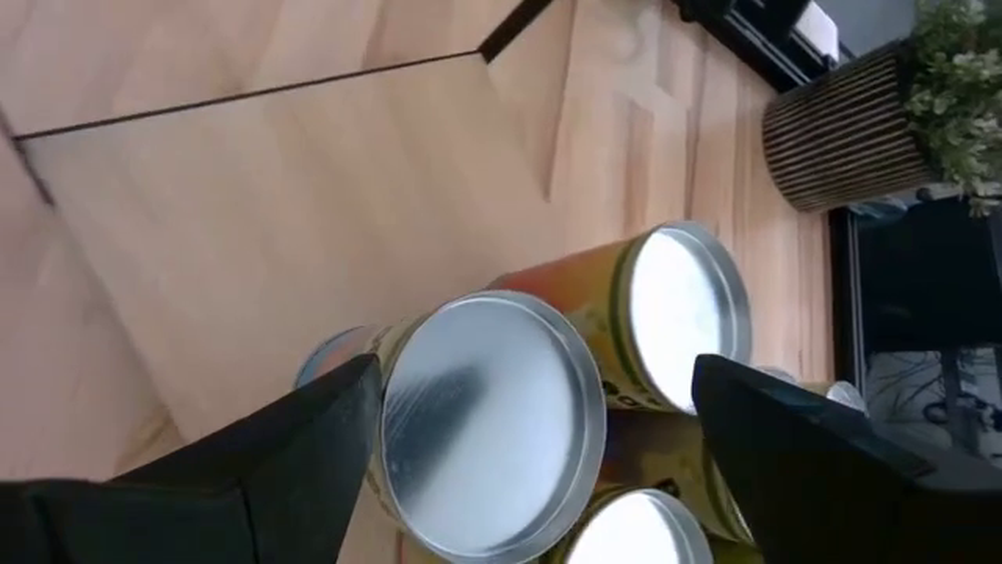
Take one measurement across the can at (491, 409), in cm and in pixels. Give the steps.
Actual size ≈ 6.8 cm
Opposite edges: (373, 488), (586, 347)
Size in the image = √((586 - 373)² + (488 - 347)²) = 255 px
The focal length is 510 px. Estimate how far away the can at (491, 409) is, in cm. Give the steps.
Distance from the camera = focal length × actual size / size in the image = 510 × 6.8 / 255 = 13.6 cm
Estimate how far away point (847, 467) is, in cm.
6.7
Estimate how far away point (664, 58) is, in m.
0.44
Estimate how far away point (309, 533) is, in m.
0.07
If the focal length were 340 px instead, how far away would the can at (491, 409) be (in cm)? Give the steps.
Distance from the camera = focal length × actual size / size in the image = 340 × 6.8 / 255 = 9.1 cm
